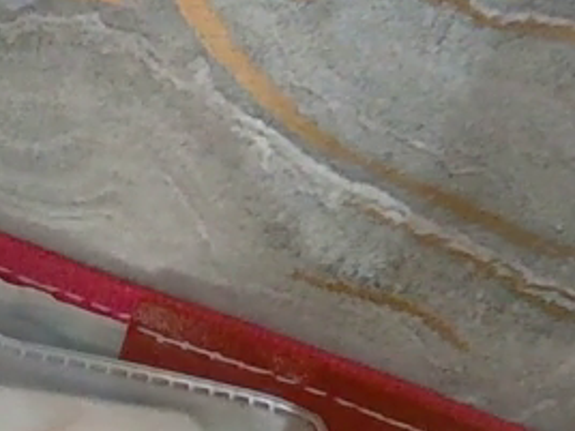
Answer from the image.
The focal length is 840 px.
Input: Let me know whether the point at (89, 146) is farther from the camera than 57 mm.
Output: yes
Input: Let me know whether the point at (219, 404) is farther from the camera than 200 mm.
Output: no
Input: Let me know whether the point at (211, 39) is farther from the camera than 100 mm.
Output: no
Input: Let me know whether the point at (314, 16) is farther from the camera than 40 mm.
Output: yes
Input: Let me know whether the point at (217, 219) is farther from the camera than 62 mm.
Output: yes
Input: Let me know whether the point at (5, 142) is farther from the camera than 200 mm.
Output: no
